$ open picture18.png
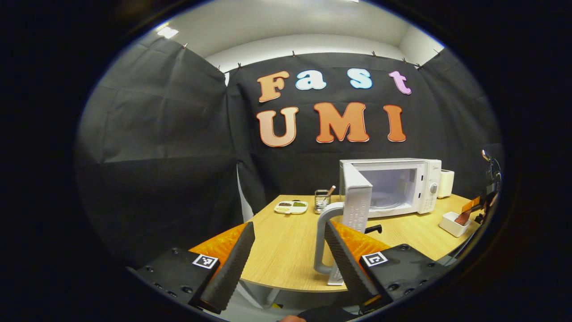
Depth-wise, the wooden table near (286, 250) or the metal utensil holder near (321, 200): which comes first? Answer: The wooden table.
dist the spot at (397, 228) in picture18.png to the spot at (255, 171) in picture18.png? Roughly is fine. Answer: Approximately 1073 millimeters.
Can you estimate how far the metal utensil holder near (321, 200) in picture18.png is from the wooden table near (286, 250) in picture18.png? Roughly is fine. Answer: Approximately 360 millimeters.
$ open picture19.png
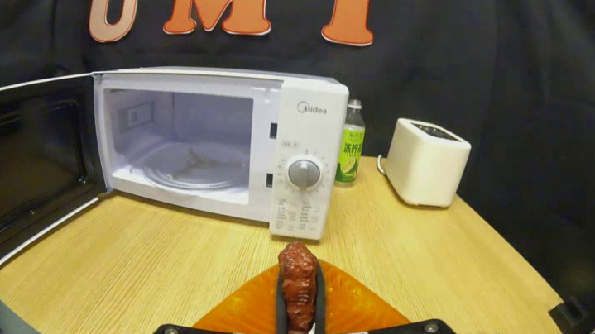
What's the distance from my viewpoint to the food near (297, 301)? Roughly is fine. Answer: Approximately 101 millimeters.
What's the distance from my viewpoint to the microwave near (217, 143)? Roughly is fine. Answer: Approximately 631 millimeters.
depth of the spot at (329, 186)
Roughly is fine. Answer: Approximately 340 millimeters.
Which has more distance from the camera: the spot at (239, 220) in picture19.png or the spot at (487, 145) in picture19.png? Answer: The spot at (487, 145) in picture19.png.
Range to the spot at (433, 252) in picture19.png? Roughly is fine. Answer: Approximately 366 millimeters.
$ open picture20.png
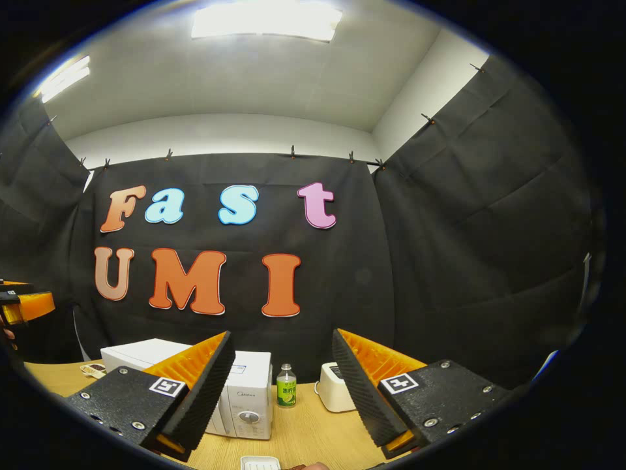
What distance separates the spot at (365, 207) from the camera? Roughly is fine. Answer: Approximately 1087 millimeters.
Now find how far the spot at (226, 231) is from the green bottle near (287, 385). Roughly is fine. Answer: Approximately 747 millimeters.
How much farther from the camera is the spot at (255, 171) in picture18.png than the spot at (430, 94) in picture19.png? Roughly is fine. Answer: 437 millimeters.
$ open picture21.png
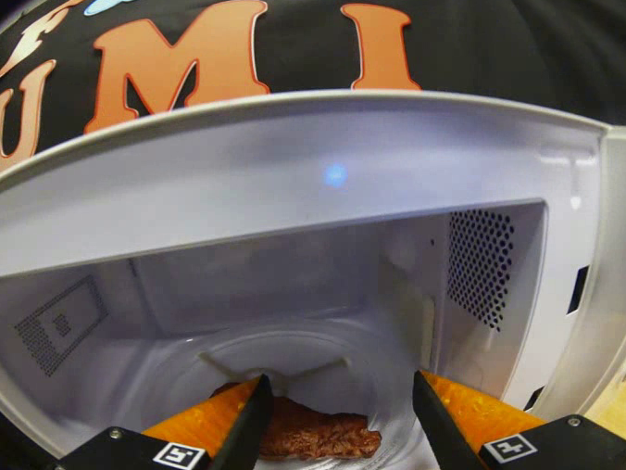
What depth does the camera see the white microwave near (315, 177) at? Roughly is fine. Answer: Approximately 63 millimeters.
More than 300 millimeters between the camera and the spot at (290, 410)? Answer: No.
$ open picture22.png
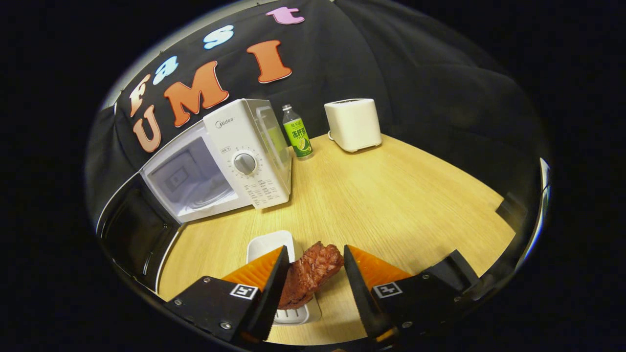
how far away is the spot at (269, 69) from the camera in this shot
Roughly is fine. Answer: Approximately 510 millimeters.
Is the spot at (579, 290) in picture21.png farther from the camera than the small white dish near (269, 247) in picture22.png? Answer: No.
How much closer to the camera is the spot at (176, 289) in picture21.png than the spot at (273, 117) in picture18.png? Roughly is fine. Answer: 696 millimeters.
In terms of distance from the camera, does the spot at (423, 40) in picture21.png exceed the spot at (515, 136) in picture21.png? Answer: Yes.
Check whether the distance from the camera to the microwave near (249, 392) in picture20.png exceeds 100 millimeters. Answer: Yes.
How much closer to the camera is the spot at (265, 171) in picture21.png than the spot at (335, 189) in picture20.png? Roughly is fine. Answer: 1041 millimeters.
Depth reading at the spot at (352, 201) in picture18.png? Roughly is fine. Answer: Approximately 139 millimeters.
